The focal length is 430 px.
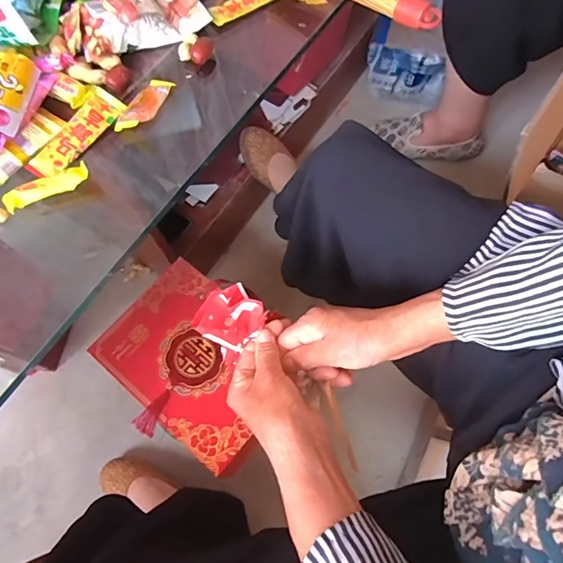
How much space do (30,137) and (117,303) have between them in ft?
1.679

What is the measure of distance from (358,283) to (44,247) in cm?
67.8

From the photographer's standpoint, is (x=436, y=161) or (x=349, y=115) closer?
(x=436, y=161)

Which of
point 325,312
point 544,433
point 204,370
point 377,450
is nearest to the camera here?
point 544,433

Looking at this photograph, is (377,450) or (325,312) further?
(377,450)

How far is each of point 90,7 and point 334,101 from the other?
0.739 metres

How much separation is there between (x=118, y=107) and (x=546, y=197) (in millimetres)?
492

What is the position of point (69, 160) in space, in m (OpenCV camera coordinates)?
(-0.202, -0.116, 0.409)

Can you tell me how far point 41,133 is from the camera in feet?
1.369

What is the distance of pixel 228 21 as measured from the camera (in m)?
0.477

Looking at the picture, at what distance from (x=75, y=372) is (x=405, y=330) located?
2.296 ft

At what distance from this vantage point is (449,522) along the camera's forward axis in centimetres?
33.1

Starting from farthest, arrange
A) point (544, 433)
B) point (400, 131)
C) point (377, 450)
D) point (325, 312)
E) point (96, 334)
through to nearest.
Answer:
point (400, 131) → point (96, 334) → point (377, 450) → point (325, 312) → point (544, 433)

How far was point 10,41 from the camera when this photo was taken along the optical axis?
16.38 inches

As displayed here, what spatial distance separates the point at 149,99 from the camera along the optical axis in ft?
1.406

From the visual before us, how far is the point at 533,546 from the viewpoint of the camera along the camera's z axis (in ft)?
0.831

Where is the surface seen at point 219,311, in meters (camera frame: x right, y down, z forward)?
(-0.059, 0.029, 0.407)

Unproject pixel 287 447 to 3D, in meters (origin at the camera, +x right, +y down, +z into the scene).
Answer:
(0.005, 0.126, 0.328)

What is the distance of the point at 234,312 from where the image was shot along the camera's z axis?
400 mm

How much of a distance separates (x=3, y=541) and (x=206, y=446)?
0.485m

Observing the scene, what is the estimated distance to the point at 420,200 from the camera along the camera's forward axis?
1.261 feet

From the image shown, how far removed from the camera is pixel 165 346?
2.000 feet

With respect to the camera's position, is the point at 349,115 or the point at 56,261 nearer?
the point at 56,261
